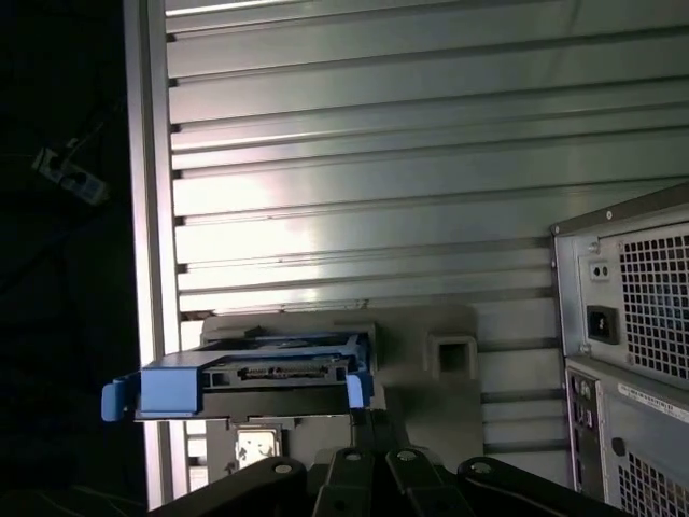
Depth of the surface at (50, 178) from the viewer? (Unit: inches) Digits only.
48.3
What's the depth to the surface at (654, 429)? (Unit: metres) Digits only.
0.222
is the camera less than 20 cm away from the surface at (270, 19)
no
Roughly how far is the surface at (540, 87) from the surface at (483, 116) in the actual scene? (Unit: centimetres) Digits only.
5.1
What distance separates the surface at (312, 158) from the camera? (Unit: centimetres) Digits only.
35.0
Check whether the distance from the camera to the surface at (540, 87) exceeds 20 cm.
yes
